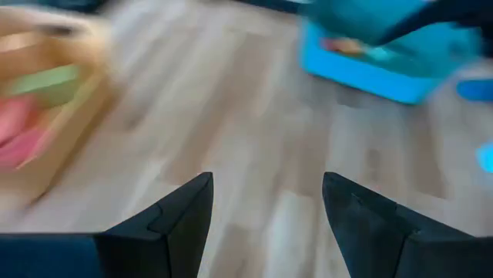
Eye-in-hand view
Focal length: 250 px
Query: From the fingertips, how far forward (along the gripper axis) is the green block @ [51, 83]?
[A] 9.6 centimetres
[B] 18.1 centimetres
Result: B
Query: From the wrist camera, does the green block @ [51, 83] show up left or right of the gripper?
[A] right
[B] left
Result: B
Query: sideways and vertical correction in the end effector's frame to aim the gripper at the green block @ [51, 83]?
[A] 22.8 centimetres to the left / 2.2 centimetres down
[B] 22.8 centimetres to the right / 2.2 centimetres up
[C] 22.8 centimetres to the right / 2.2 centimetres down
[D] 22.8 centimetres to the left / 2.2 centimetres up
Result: D
